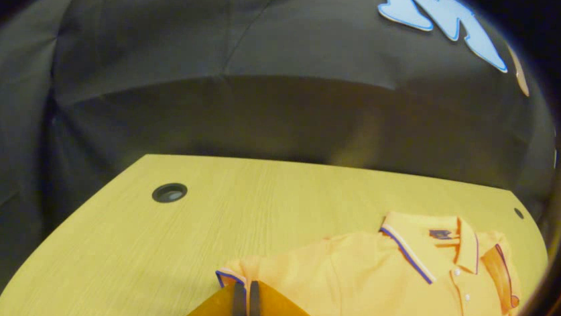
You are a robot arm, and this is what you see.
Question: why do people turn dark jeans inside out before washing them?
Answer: It helps keep the outside from fading and wearing.

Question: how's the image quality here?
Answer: a bit soft, with dark corners

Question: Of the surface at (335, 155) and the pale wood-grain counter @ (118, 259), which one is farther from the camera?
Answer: The surface at (335, 155)

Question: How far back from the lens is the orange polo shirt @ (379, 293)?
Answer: 0.152 meters

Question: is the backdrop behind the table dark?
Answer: Yes, it's a dark grey or black sheet.

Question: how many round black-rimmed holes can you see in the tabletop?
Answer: There are two, one toward each side.

